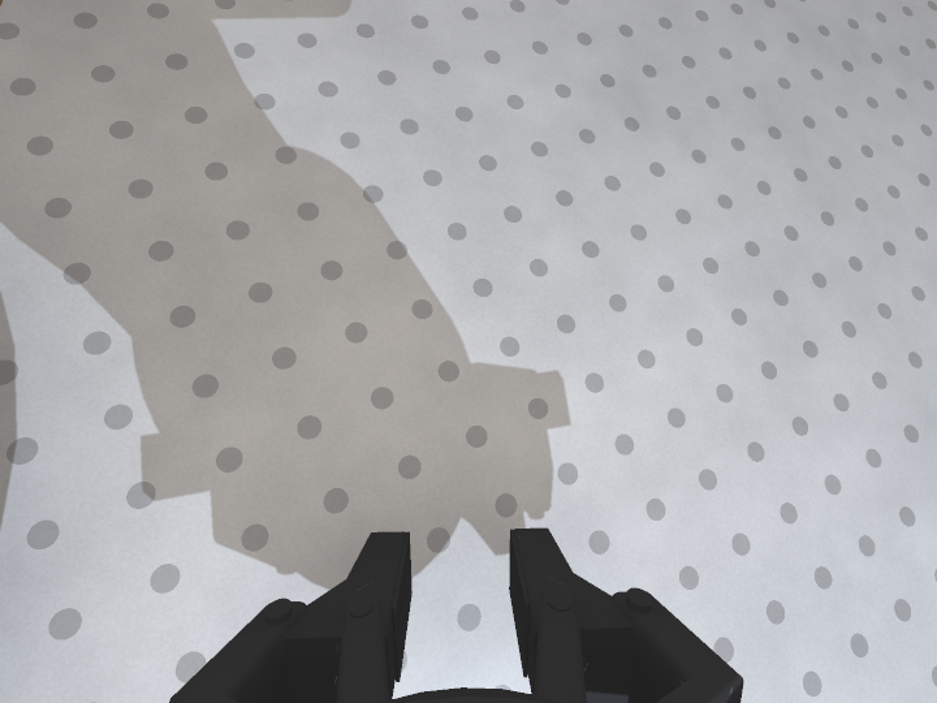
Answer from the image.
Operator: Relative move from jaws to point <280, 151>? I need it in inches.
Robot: left by 2.3 in, up by 4.3 in, forward by 2.0 in
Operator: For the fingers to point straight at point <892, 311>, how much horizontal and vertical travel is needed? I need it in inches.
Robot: right by 6.7 in, up by 2.2 in
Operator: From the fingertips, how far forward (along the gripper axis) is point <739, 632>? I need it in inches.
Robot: 0.3 in
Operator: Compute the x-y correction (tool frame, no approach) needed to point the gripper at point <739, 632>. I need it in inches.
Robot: right by 3.3 in, down by 1.3 in
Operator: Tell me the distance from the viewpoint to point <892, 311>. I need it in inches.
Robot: 6.2 in
